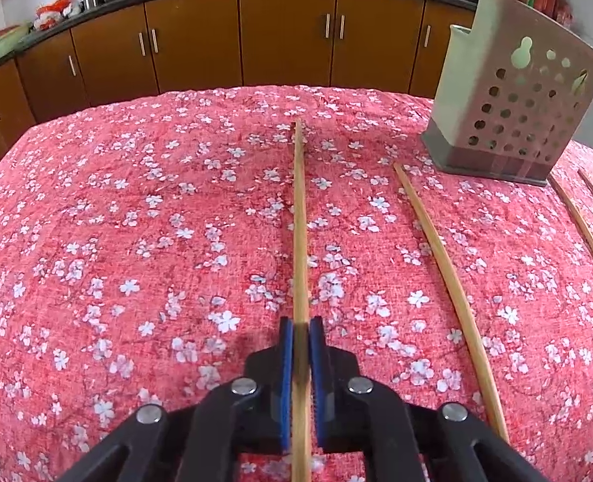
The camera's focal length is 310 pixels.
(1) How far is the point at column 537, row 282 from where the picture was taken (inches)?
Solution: Roughly 5.8 inches from the viewpoint.
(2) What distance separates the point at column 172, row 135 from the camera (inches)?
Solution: I'd say 9.2 inches.
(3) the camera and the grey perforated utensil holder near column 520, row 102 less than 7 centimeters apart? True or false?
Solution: false
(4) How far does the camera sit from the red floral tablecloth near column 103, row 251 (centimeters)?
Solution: About 15.5 centimeters from the camera.
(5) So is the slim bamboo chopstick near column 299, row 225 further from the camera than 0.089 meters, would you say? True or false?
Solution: true
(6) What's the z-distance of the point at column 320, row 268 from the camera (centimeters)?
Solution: Approximately 15.2 centimeters.
